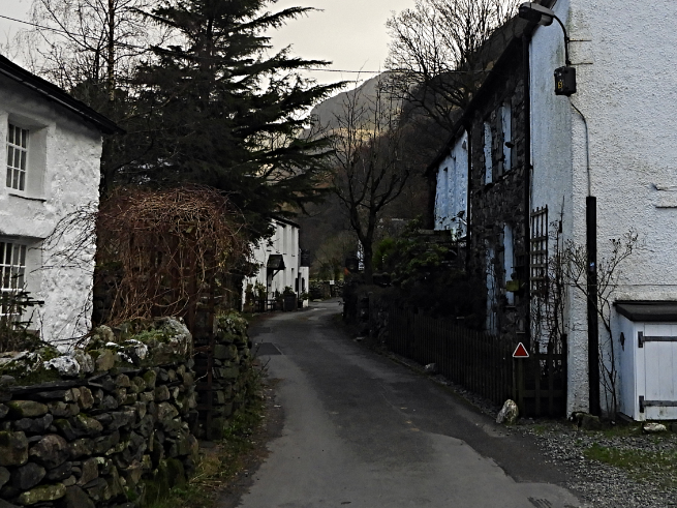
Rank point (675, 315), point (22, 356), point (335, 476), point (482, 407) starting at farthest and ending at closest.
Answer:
point (482, 407) > point (675, 315) > point (335, 476) > point (22, 356)

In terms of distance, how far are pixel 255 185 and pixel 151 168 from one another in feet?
14.7

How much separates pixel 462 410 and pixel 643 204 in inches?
163

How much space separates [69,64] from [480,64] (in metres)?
19.4

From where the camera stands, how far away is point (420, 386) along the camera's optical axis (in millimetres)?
16331

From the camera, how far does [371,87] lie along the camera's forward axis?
49.5 m

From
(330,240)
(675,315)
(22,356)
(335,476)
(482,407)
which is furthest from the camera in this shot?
(330,240)

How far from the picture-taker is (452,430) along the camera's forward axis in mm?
11923

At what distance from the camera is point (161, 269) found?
1135 centimetres

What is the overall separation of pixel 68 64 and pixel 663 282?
14949 mm

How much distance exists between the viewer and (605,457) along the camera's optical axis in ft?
33.0

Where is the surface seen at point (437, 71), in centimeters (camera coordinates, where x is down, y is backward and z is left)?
(-782, -3721, -427)

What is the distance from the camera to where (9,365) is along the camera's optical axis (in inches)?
247

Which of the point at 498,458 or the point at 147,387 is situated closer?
the point at 147,387

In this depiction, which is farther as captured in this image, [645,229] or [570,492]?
[645,229]

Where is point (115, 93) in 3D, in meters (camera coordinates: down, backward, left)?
(-3.87, -21.21, 5.34)

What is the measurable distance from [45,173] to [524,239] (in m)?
8.10

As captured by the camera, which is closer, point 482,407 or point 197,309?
point 197,309

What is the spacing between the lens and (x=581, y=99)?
1243 centimetres

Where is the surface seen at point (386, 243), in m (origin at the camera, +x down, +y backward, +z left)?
(-0.40, -31.63, -1.73)

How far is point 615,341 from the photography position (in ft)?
40.3

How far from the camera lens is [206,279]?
11.2 metres

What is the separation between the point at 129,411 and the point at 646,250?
7997mm
